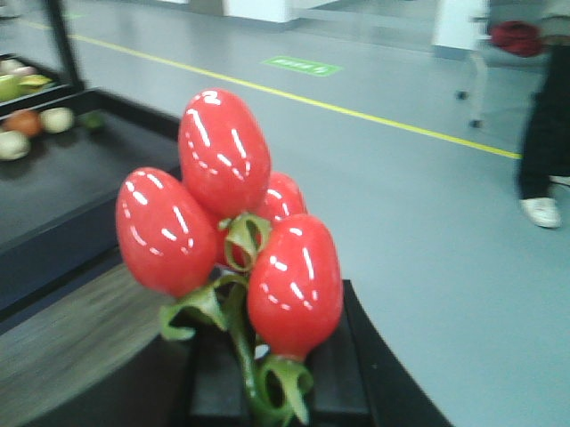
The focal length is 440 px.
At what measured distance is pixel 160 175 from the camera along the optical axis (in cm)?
10.4

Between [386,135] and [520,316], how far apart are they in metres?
1.491

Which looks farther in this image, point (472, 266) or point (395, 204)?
point (395, 204)

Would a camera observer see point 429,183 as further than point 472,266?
Yes

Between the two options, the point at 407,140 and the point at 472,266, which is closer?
the point at 472,266

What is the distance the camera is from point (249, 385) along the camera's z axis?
0.278ft

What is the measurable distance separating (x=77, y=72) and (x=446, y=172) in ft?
5.948

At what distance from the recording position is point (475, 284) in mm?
1632

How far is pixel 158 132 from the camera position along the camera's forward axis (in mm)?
1271

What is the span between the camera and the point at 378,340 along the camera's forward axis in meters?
0.094

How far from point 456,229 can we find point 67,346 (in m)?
1.557

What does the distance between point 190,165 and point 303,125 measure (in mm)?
2907

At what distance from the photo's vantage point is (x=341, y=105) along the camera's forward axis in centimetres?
323.9

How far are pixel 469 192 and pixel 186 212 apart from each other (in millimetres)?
2269

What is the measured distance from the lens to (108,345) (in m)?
1.089

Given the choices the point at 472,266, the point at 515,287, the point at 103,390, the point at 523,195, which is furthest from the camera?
the point at 523,195

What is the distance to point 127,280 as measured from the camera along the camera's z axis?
41.95 inches

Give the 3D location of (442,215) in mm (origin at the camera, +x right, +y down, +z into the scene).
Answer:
(763, 98, 2004)

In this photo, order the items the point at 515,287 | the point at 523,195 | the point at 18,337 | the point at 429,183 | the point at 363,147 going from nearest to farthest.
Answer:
1. the point at 18,337
2. the point at 515,287
3. the point at 523,195
4. the point at 429,183
5. the point at 363,147

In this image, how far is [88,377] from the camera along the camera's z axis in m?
1.043

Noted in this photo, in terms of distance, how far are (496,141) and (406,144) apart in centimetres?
50.6

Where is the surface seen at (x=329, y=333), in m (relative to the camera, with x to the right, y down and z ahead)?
(0.011, 0.029, 0.091)

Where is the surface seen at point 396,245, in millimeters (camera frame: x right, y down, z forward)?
(515, 214, 1851)
